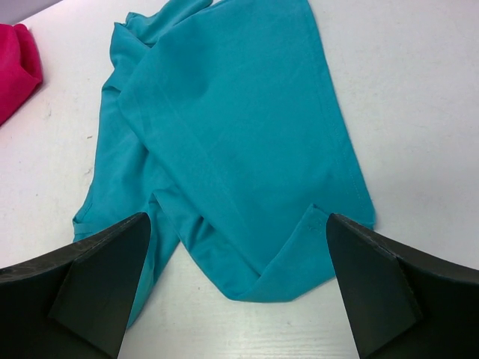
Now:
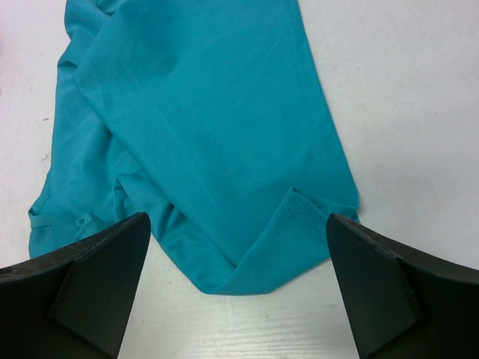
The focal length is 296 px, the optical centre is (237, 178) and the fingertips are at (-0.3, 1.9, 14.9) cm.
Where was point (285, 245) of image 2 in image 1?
[306, 257]
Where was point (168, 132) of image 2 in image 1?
[199, 150]
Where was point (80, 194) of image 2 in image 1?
[118, 206]
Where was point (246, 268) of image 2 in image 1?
[269, 277]
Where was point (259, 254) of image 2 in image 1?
[282, 264]
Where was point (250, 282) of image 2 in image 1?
[273, 290]
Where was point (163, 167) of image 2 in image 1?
[194, 183]
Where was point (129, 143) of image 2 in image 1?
[164, 161]
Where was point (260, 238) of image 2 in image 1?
[282, 249]
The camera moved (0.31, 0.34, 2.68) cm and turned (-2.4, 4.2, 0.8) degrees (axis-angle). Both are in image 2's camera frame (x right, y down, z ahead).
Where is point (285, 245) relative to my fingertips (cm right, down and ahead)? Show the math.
Match in image 1: (306, 257)
Lens distortion: small
Corrected for the turn = (306, 257) rotated by (2.4, -4.2, -0.8) degrees = (284, 242)
Shift in y = 242 - 245 = -3 px, too small to triangulate
Estimated depth ≈ 24.0 cm
Right of the camera = (x - centre x) * depth / focal length = (285 - 237) * 24.0 / 296 = 3.9 cm
Down from the camera = (y - centre y) * depth / focal length = (245 - 178) * 24.0 / 296 = 5.4 cm
Offset = (right, down, depth) - fingertips = (3.9, 5.4, 24.0) - (-0.3, 1.9, 14.9) = (4.2, 3.5, 9.1) cm
Between the fingers? no
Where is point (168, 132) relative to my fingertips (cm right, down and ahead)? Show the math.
Match in image 1: (199, 150)
Lens distortion: small
Corrected for the turn = (199, 150) rotated by (2.4, -4.2, -0.8) degrees = (176, 138)
Shift in x = 176 - 168 = 8 px, too small to triangulate
Estimated depth ≈ 31.2 cm
Right of the camera = (x - centre x) * depth / focal length = (168 - 237) * 31.2 / 296 = -7.3 cm
Down from the camera = (y - centre y) * depth / focal length = (132 - 178) * 31.2 / 296 = -4.8 cm
Offset = (right, down, depth) - fingertips = (-7.3, -4.8, 31.2) - (-0.3, 1.9, 14.9) = (-7.0, -6.7, 16.3) cm
Between the fingers? no
